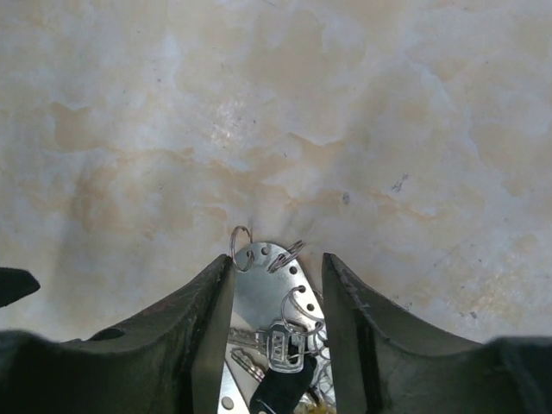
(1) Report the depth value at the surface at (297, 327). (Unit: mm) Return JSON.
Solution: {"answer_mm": 192}
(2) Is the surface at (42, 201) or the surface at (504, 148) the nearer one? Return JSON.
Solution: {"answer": "surface at (504, 148)"}
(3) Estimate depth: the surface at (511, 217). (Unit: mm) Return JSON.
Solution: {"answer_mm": 156}
